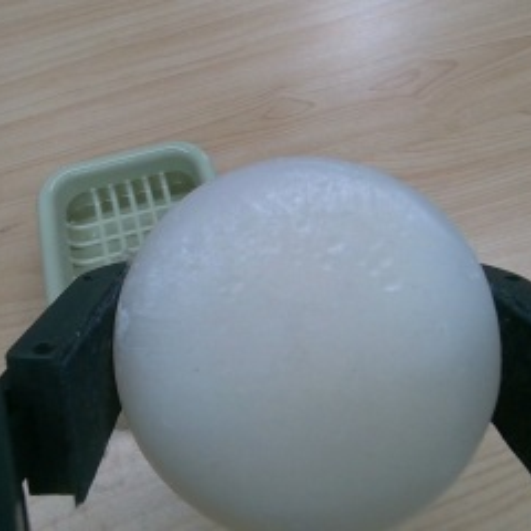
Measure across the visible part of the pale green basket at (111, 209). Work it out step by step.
Real size ~ 8.7 cm
Edges: (41, 244), (202, 152)
Size in pixels = sqrt((202 - 41)**2 + (244 - 152)**2) = 185 px
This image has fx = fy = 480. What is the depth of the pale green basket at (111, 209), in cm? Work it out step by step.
Distance from the camera = focal length * real size / size in pixels = 480 * 8.7 / 185 = 22.6 cm
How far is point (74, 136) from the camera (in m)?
0.28
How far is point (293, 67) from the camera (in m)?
0.30
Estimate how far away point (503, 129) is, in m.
0.28
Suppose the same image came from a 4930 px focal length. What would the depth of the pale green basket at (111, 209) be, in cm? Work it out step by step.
Distance from the camera = focal length * real size / size in pixels = 4930 * 8.7 / 185 = 231.8 cm
